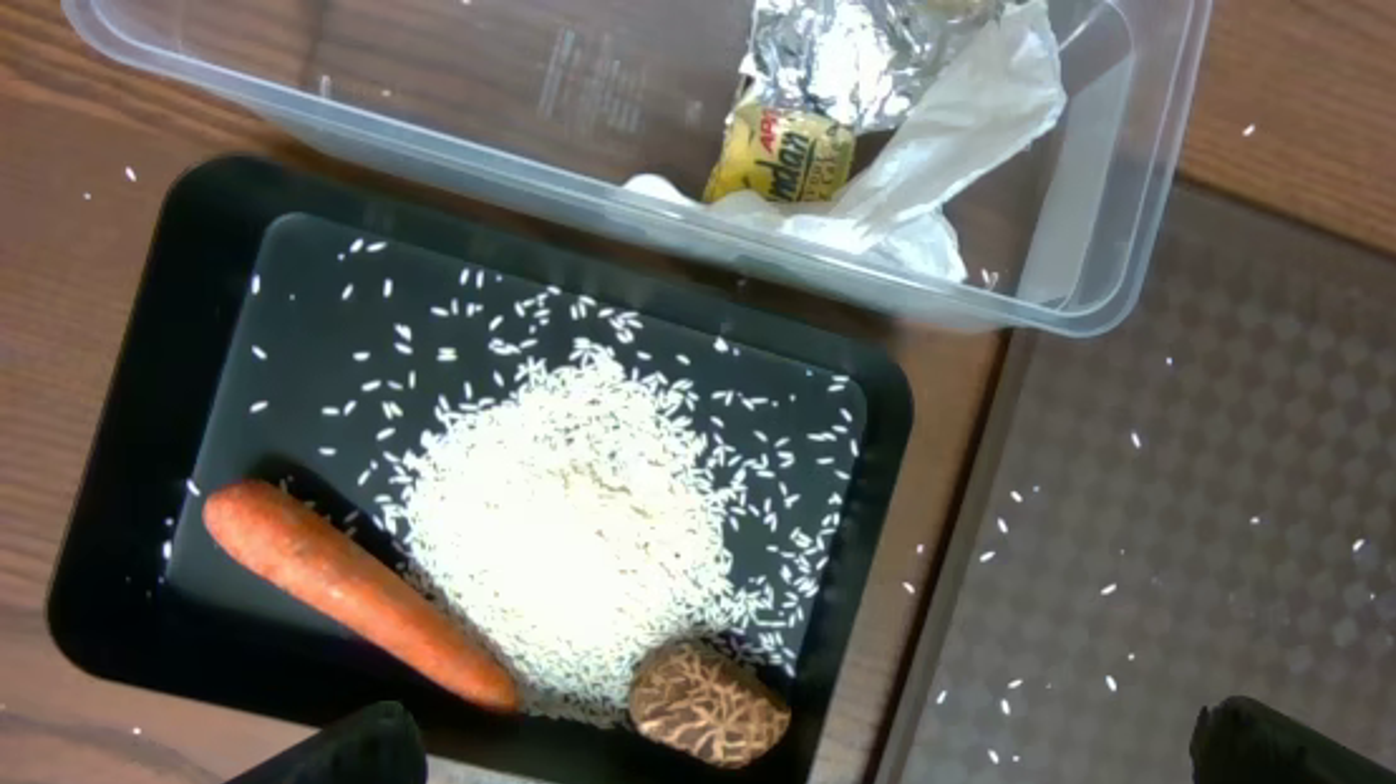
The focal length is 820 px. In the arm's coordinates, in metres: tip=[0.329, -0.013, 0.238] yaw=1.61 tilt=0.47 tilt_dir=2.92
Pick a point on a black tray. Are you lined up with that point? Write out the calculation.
Black tray: at (170, 626)
Spot straight below the gripper: (732, 533)
Error right in the picture ≈ -0.220 m
Error up in the picture ≈ -0.036 m
Picture right, in the arm's axes = (cos(yaw), sin(yaw)) = (cos(1.61), sin(1.61)) = (-0.039, 0.999)
Picture up, in the arm's axes = (-sin(yaw), cos(yaw)) = (-0.999, -0.039)
Move = error right * picture right + error up * picture up = -0.220 * (-0.039, 0.999) + (-0.036) * (-0.999, -0.039) = (0.045, -0.218) m
Target = tip + move = (0.329, -0.013) + (0.045, -0.218) = (0.374, -0.231) m
Distance to move = sqrt(0.045^2 + (-0.218)^2) = 0.223 m
Lined up (within 0.02 m)? 0.223 >= 0.02, so no
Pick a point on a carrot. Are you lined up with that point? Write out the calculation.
Carrot: at (283, 543)
Spot straight below the gripper: (732, 533)
Error right in the picture ≈ -0.165 m
Error up in the picture ≈ -0.002 m
Picture right, in the arm's axes = (cos(yaw), sin(yaw)) = (cos(1.61), sin(1.61)) = (-0.039, 0.999)
Picture up, in the arm's axes = (-sin(yaw), cos(yaw)) = (-0.999, -0.039)
Move = error right * picture right + error up * picture up = -0.165 * (-0.039, 0.999) + (-0.002) * (-0.999, -0.039) = (0.008, -0.165) m
Target = tip + move = (0.329, -0.013) + (0.008, -0.165) = (0.337, -0.178) m
Distance to move = sqrt(0.008^2 + (-0.165)^2) = 0.165 m
Lined up (within 0.02 m)? 0.165 >= 0.02, so no
